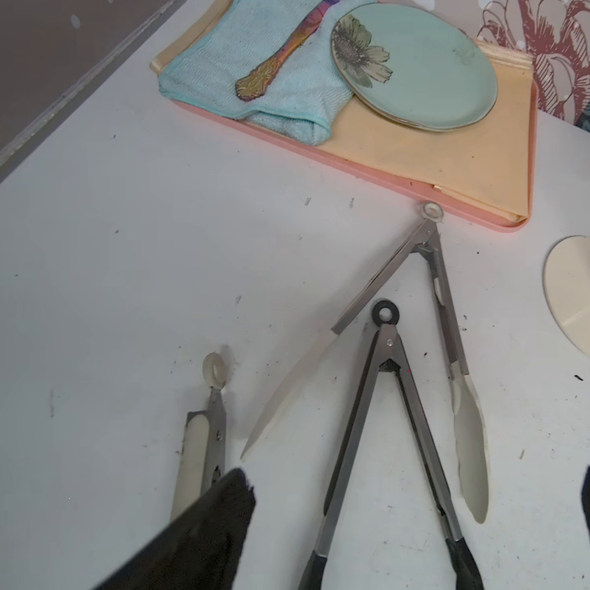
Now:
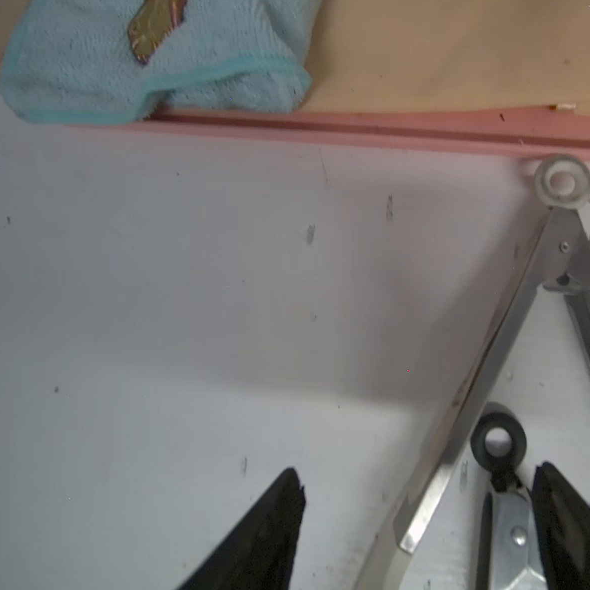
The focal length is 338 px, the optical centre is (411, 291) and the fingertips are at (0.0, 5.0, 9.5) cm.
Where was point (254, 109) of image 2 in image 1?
[295, 137]
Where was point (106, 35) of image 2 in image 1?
[225, 79]
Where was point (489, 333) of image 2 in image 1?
[389, 259]
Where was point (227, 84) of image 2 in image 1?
[288, 122]
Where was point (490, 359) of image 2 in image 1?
[388, 266]
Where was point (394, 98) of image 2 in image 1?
[365, 158]
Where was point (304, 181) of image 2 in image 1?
[310, 178]
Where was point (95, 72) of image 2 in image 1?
[215, 91]
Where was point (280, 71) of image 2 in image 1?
[321, 126]
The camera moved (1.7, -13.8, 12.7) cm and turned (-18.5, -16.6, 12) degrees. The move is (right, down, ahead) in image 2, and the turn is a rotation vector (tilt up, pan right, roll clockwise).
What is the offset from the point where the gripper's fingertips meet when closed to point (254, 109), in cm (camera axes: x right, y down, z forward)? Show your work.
Same point in image 1: (295, 137)
Lens distortion: small, but non-square pixels can throw off triangulation
Depth: about 15.9 cm
Right of the camera: about -7.4 cm
Down from the camera: about -8.0 cm
Offset = (right, down, depth) - fingertips = (-7.4, -8.0, 15.9) - (0.0, 5.0, 9.5) = (-7.4, -13.0, 6.4) cm
Between the fingers? no
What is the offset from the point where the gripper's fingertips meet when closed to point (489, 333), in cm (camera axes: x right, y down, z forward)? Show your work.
Same point in image 1: (389, 259)
Lens distortion: small
Without the rotation = (389, 259) rotated by (18.5, 16.6, -12) degrees = (471, 134)
Parallax in y = 134 - 333 = -199 px
Pixels from centre = 134 - 291 = -157 px
Depth = (focal length * move down - pixels from centre * move ahead) / parallax = (338 * (-13.8) - (-157) * 12.7) / (-199) = (-4664.4 - (-1993.9)) / (-199) = -2670.5 / (-199) = 13.4 cm
Right of the camera = (x - centre x) * depth / focal length = (489 - 411) * 13.4 / 338 = 3.1 cm
Down from the camera = (y - centre y) * depth / focal length = (333 - 291) * 13.4 / 338 = 1.7 cm
Offset = (right, down, depth) - fingertips = (3.1, 1.7, 13.4) - (0.0, 5.0, 9.5) = (3.1, -3.3, 3.9) cm
Between the fingers? no
